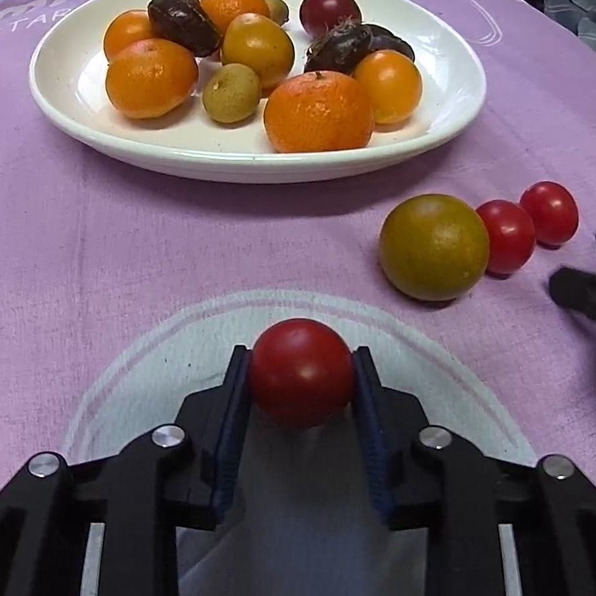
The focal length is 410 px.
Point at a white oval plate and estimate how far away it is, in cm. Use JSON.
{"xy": [454, 86], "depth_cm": 20.7}
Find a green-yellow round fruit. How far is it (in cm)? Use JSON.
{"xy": [434, 247], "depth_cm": 12.5}
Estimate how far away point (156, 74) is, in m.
0.16
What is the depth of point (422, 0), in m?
0.32
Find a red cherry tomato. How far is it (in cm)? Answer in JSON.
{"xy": [301, 372], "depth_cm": 10.2}
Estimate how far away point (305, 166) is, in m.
0.13
